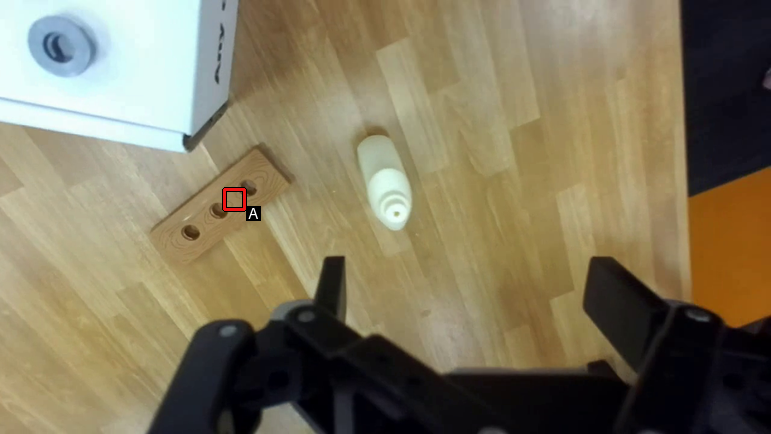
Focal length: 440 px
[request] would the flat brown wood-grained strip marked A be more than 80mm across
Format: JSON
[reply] {"result": false}
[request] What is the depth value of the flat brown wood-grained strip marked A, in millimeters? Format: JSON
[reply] {"result_mm": 341}
